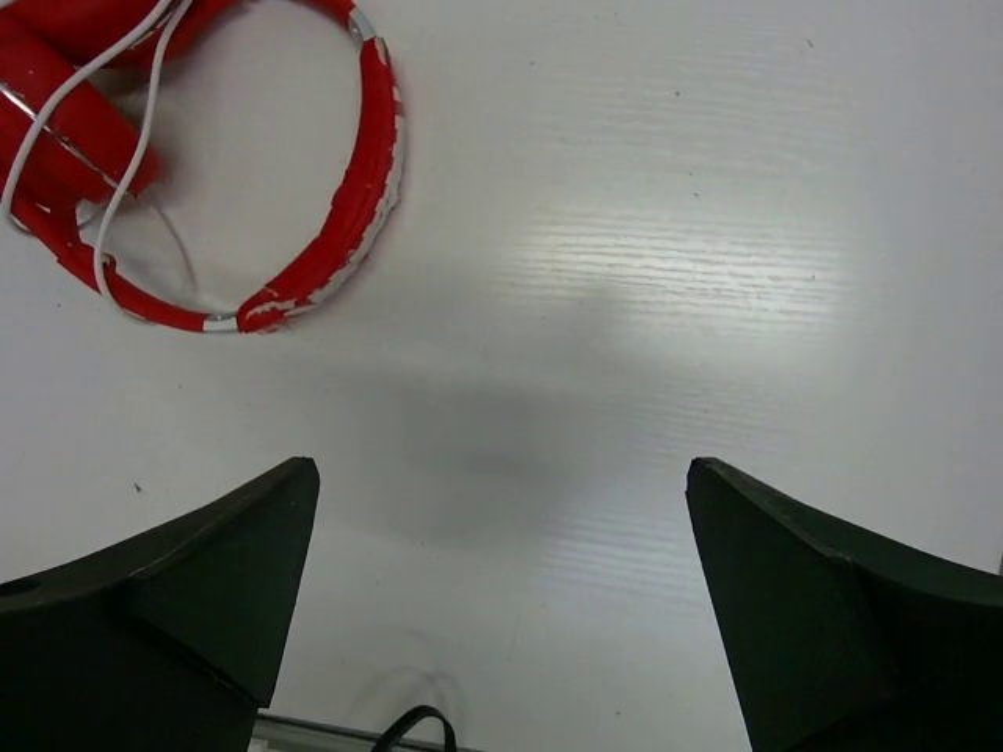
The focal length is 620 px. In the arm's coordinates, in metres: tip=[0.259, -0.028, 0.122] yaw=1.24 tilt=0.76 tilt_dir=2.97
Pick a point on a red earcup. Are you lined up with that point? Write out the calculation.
Red earcup: at (74, 165)
Going straight down, the gripper lands at: (548, 397)
Error right in the picture ≈ -0.184 m
Error up in the picture ≈ 0.098 m
Picture right, in the arm's axes = (cos(yaw), sin(yaw)) = (cos(1.24), sin(1.24)) = (0.325, 0.946)
Picture up, in the arm's axes = (-sin(yaw), cos(yaw)) = (-0.946, 0.325)
Move = error right * picture right + error up * picture up = -0.184 * (0.325, 0.946) + 0.098 * (-0.946, 0.325) = (-0.153, -0.142) m
Target = tip + move = (0.259, -0.028) + (-0.153, -0.142) = (0.106, -0.170) m
Length of the move = sqrt((-0.153)^2 + (-0.142)^2) = 0.209 m
Lined up (within 0.02 m)? 0.209 >= 0.02, so no
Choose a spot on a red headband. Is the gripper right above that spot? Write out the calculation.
Red headband: at (364, 199)
Going straight down, the gripper lands at: (548, 397)
Error right in the picture ≈ -0.073 m
Error up in the picture ≈ 0.085 m
Picture right, in the arm's axes = (cos(yaw), sin(yaw)) = (cos(1.24), sin(1.24)) = (0.325, 0.946)
Picture up, in the arm's axes = (-sin(yaw), cos(yaw)) = (-0.946, 0.325)
Move = error right * picture right + error up * picture up = -0.073 * (0.325, 0.946) + 0.085 * (-0.946, 0.325) = (-0.104, -0.041) m
Target = tip + move = (0.259, -0.028) + (-0.104, -0.041) = (0.155, -0.069) m
Length of the move = sqrt((-0.104)^2 + (-0.041)^2) = 0.112 m
Lined up (within 0.02 m)? 0.112 >= 0.02, so no
